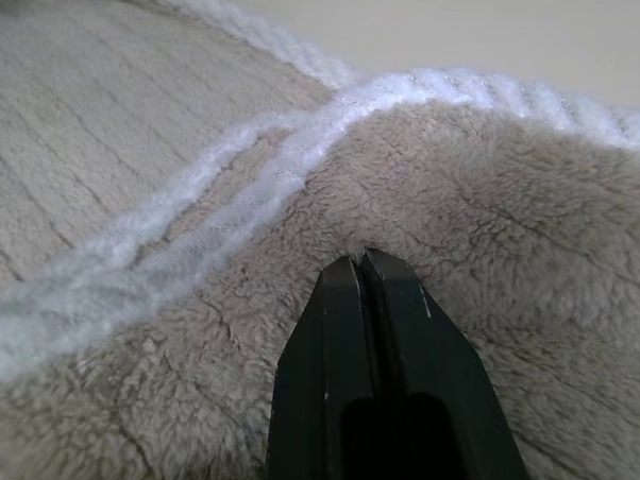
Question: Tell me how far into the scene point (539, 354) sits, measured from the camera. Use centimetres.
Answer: Somewhere near 7.6 centimetres.

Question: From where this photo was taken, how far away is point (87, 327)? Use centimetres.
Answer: The camera is 7.9 centimetres from point (87, 327).

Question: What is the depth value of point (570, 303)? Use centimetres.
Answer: Depth: 8.0 centimetres.

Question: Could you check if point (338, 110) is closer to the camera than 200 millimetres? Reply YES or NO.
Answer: YES.

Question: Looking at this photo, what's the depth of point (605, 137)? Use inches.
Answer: Maybe 3.7 inches.

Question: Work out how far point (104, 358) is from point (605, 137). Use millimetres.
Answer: Straight line: 113 millimetres.

